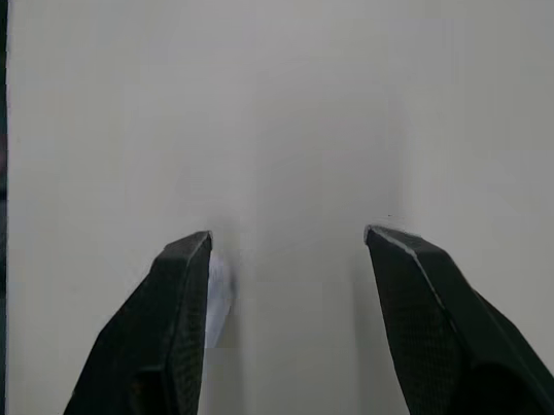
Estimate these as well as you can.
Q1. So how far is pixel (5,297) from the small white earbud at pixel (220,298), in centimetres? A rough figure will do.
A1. About 8cm

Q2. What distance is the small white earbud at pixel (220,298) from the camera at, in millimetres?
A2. About 129mm

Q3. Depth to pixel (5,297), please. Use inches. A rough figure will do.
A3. About 5in

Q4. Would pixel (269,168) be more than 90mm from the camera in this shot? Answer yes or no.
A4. Yes

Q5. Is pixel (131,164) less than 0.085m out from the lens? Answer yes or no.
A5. No

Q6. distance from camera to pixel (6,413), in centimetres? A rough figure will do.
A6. About 14cm

